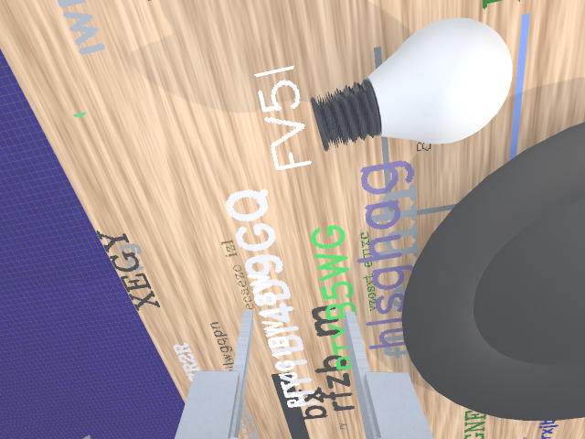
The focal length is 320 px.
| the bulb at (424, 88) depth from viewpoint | 5 inches |
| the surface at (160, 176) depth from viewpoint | 7 inches |
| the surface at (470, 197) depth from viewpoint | 7 inches |
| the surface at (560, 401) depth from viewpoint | 10 inches |
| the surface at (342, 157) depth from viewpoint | 7 inches |
